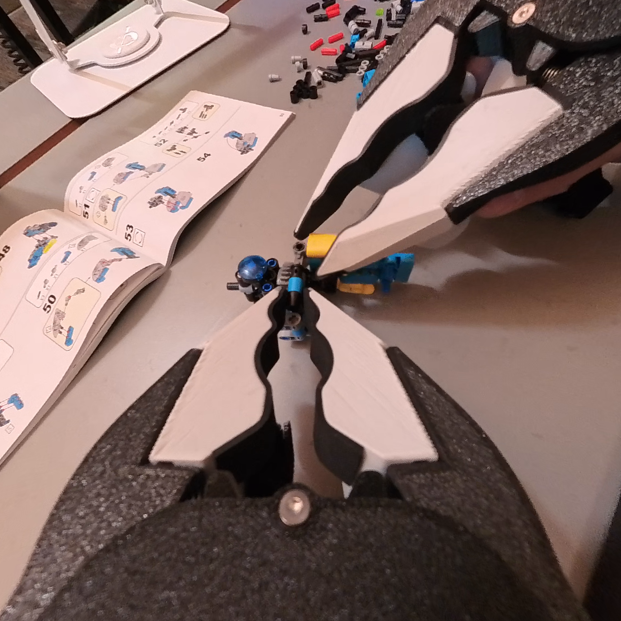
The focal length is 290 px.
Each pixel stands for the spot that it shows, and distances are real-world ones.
A straight line from the spot at pixel x=534, y=349 to the spot at pixel x=495, y=337 would be 2 cm long.
A straight line from the spot at pixel x=428, y=411 to the spot at pixel x=506, y=391 would be 11 cm long.
A straight line from the spot at pixel x=575, y=140 to the spot at pixel x=293, y=377 would be 15 cm long.
The estimated depth of the spot at pixel x=506, y=391 from the camera is 15 cm.
The spot at pixel x=495, y=337 sits 16 cm from the camera.
